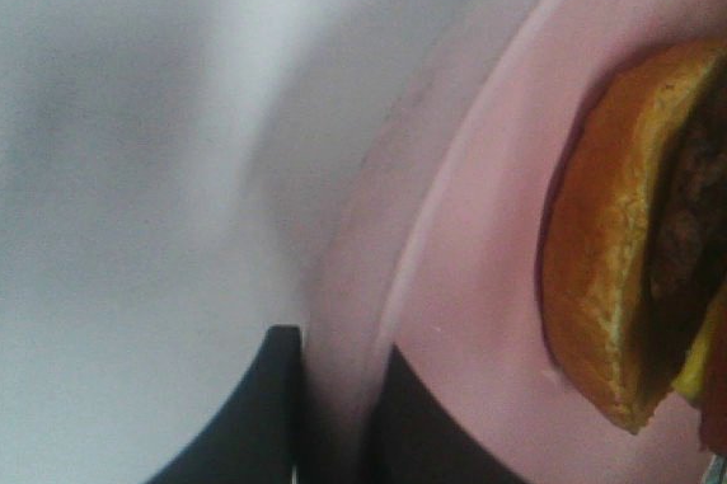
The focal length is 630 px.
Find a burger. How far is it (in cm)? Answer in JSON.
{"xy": [625, 244], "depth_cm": 14.2}
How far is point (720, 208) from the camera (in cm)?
13.2
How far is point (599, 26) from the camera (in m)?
0.145
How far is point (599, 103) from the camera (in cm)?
15.4
